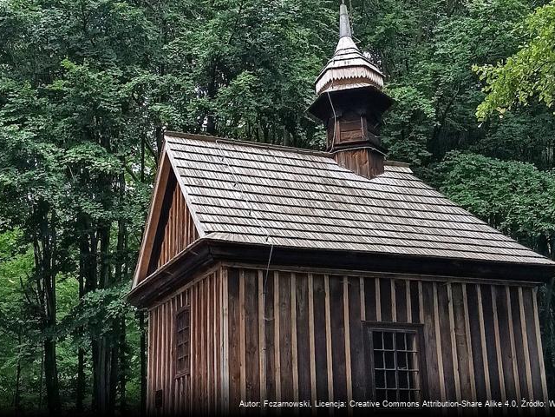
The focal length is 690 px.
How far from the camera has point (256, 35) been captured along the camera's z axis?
19725mm

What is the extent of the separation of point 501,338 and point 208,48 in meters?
11.9

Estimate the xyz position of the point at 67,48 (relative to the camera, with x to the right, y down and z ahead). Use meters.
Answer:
(-6.13, -4.66, 20.12)

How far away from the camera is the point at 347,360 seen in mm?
10217

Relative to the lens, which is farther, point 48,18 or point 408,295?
point 48,18

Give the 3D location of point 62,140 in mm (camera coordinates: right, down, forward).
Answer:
(-6005, -1905, 19323)

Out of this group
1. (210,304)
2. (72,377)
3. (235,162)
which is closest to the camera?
(210,304)

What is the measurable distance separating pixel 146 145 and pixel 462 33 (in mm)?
10422

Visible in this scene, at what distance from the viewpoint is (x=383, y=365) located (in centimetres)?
1059

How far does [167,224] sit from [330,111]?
15.3 feet

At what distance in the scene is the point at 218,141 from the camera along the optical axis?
41.0ft

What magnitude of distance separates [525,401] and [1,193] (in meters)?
13.9

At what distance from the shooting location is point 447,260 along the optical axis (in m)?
11.0

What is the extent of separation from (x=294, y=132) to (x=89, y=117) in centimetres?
606

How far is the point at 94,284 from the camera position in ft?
67.8

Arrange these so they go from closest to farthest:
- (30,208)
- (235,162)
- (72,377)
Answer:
1. (235,162)
2. (30,208)
3. (72,377)

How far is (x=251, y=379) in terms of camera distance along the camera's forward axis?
31.0 ft

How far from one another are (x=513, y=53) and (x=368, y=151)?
7.67 metres

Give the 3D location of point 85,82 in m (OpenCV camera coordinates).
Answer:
(-5.12, -3.34, 18.41)

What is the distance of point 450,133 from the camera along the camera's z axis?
69.8ft

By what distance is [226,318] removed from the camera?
31.1ft

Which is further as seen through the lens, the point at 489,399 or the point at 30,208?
the point at 30,208

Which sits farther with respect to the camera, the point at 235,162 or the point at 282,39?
the point at 282,39
